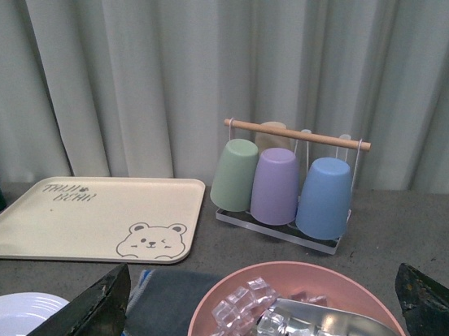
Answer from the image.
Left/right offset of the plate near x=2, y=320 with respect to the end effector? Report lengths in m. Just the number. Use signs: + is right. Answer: -0.295
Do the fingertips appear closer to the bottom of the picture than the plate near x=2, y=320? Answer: no
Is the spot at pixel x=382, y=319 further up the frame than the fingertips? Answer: no
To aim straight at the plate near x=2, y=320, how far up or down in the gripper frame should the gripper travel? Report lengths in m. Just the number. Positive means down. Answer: +0.266
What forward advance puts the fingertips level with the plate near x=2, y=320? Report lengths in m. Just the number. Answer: 0.196
